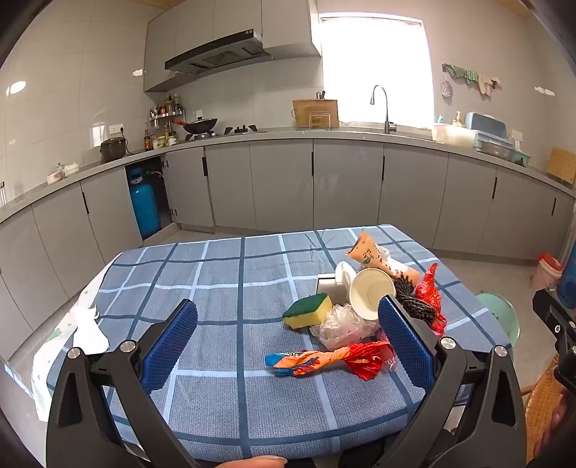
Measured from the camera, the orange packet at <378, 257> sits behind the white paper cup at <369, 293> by 0.098 m.
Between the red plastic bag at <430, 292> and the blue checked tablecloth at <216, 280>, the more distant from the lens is the blue checked tablecloth.
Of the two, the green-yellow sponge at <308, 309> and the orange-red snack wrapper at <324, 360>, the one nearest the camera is the orange-red snack wrapper.
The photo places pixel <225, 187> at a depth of 1.588 m.
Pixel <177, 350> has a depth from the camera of 0.082 m.
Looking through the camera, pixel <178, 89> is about 1.882 m away.
